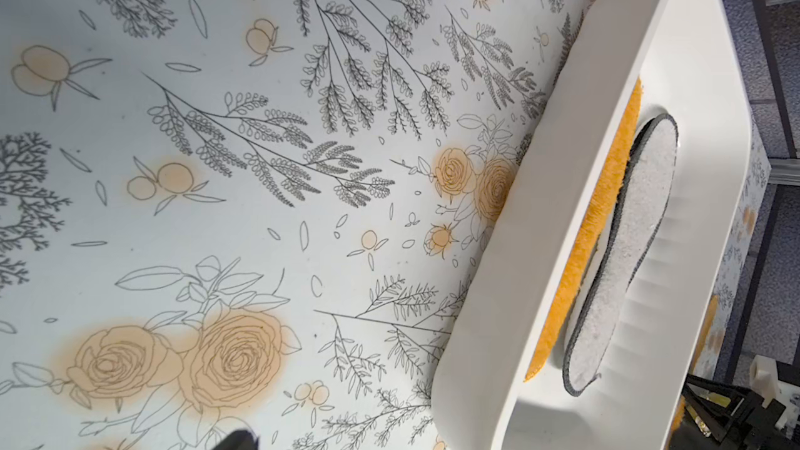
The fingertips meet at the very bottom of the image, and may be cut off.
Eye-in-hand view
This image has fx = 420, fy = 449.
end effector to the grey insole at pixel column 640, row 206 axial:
27.6 centimetres
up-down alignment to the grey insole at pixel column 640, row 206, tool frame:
8.2 centimetres down
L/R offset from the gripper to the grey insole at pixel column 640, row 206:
16.5 centimetres right
